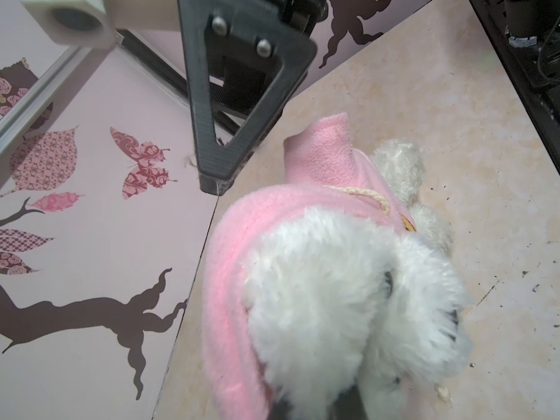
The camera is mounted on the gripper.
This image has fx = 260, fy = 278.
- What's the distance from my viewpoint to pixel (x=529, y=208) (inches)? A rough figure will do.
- about 9 in
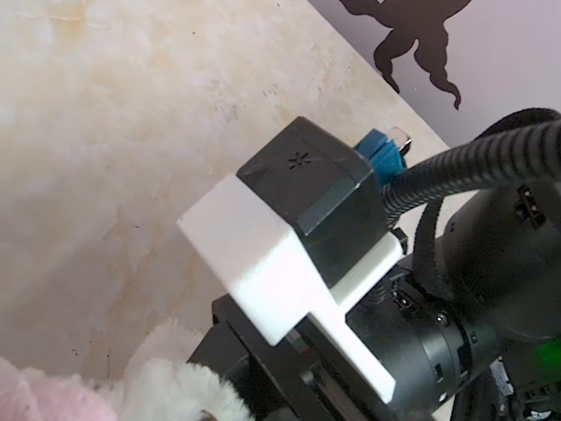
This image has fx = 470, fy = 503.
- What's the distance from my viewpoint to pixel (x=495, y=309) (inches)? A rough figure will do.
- about 7 in
